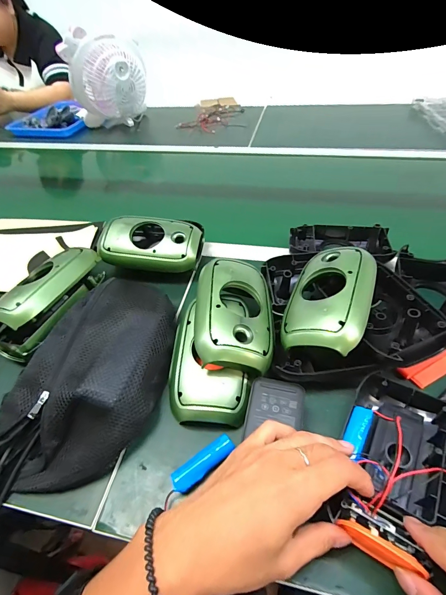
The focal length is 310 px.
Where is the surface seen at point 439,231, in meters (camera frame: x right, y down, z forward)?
(0.732, -0.222, 1.067)

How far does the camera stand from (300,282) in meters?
0.388

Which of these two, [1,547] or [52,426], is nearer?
[52,426]

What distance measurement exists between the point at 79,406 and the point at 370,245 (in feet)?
1.527

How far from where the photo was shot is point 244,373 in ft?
1.149

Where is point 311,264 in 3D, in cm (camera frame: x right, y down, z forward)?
(11.4, -4.2, 40.3)

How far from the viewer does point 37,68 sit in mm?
1309

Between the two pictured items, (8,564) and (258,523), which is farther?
(8,564)

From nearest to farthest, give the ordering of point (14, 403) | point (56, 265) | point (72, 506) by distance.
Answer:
point (72, 506)
point (14, 403)
point (56, 265)

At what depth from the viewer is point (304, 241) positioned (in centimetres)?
55.1

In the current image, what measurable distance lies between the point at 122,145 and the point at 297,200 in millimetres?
759

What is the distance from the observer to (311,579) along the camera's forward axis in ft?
0.832

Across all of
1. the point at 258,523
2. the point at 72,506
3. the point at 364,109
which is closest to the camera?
the point at 258,523

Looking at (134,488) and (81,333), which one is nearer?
(134,488)

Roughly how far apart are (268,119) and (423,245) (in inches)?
28.35

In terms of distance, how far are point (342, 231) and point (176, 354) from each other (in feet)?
1.156

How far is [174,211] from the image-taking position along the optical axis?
139.9 centimetres

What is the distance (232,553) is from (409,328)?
10.69 inches

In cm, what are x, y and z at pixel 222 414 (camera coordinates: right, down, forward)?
(0.0, 12.4, 33.4)

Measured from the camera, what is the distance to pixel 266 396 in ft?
1.031

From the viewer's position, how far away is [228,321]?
33.5 centimetres

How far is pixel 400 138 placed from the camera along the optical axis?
1100mm

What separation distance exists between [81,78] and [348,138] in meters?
0.920
